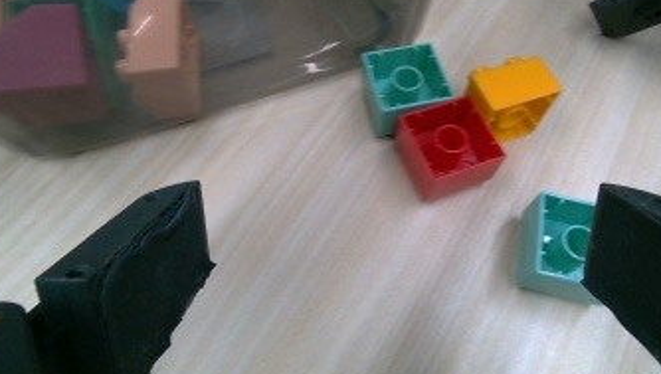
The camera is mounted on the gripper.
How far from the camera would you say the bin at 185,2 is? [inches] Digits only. 5.4
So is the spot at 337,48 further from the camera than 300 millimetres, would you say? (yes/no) no
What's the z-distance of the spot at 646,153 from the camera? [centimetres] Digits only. 18.5
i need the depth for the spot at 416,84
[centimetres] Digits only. 18.4
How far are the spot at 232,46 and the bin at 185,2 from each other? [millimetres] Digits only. 27
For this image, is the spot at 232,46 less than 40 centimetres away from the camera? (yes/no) yes
